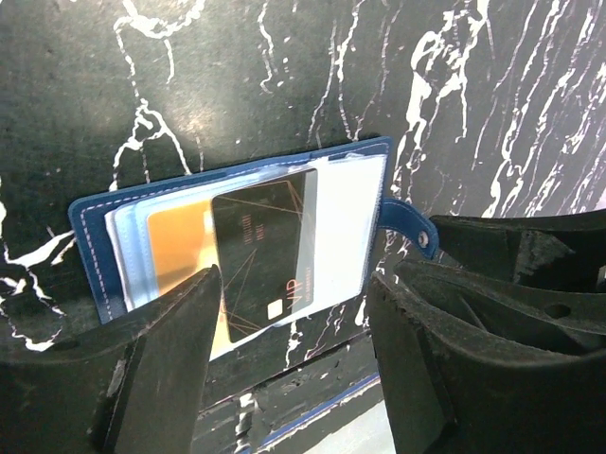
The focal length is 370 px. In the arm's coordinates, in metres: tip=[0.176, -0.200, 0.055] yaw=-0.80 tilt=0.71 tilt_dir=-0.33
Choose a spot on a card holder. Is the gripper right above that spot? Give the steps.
Card holder: at (287, 224)
Where the gripper would land: (250, 240)
Error right in the image ≈ 0.020 m
Error up in the image ≈ 0.001 m
Image right, in the arm's axes = (cos(yaw), sin(yaw)) = (cos(-0.80), sin(-0.80)) = (0.697, -0.717)
Image up, in the arm's axes = (-sin(yaw), cos(yaw)) = (0.717, 0.697)
Move = error right × image right + error up × image up = 0.020 × (0.697, -0.717) + 0.001 × (0.717, 0.697) = (0.015, -0.014) m
Goal = tip + move = (0.176, -0.200) + (0.015, -0.014) = (0.191, -0.214) m
Distance to move = √(0.015² + (-0.014)²) = 0.021 m
Lined up (within 0.02 m)? 0.021 ≥ 0.02, so no
